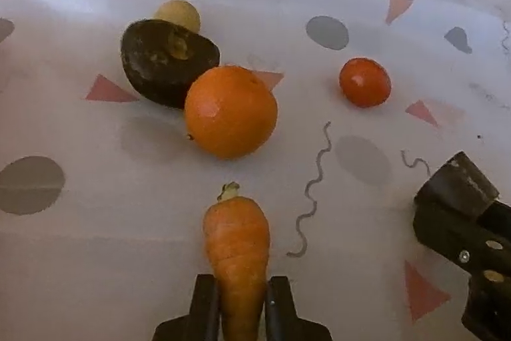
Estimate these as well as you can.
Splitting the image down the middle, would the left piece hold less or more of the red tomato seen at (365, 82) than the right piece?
Less.
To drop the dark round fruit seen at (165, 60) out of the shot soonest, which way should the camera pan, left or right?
Right.
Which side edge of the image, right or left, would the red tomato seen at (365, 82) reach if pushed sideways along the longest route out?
Left.
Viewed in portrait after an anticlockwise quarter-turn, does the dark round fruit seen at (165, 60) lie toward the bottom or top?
Bottom.
